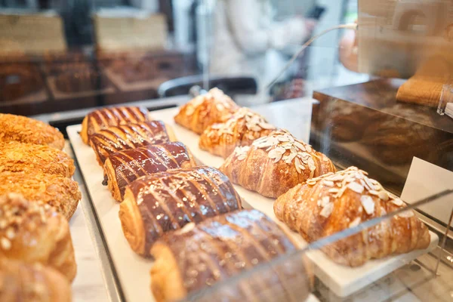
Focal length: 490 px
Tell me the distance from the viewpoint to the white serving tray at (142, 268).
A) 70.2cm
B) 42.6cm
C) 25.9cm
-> B)
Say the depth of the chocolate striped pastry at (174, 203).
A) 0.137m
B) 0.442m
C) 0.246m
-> B)
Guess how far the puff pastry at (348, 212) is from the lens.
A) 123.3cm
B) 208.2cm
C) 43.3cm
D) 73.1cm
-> C)
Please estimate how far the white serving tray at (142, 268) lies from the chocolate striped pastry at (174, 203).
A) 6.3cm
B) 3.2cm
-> A)
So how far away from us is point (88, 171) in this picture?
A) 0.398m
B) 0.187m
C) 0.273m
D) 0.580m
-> D)
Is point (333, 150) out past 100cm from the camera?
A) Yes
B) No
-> B)
